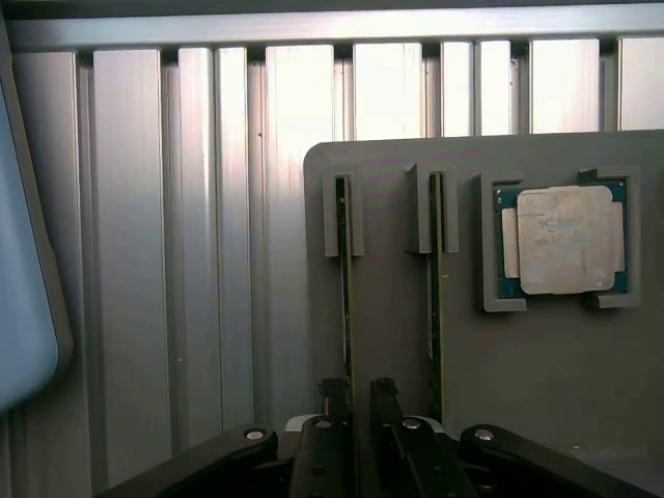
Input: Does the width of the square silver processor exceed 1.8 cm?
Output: yes
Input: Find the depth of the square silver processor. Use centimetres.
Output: 16.3
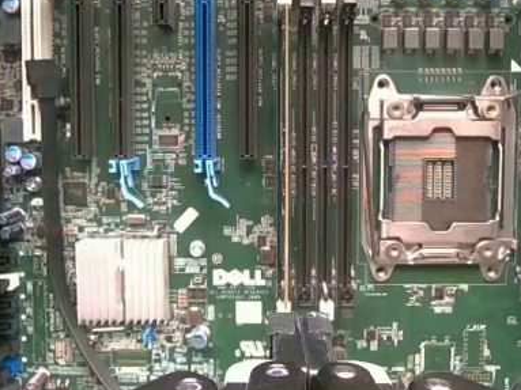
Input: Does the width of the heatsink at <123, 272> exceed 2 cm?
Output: yes
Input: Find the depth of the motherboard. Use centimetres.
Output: 26.6
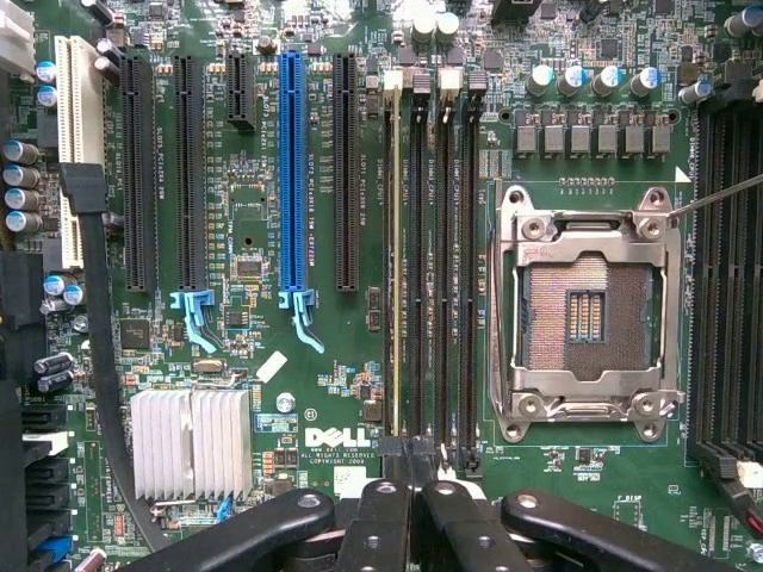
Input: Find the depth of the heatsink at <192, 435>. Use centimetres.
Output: 18.4
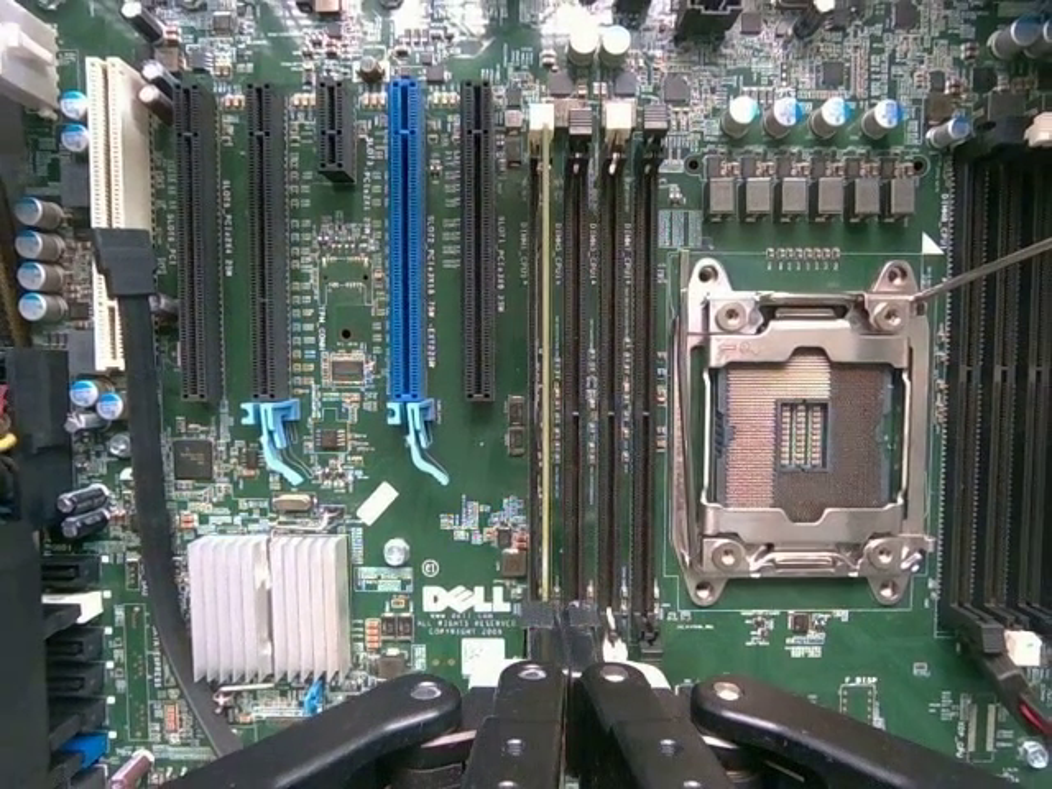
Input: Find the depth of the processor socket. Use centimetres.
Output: 18.9
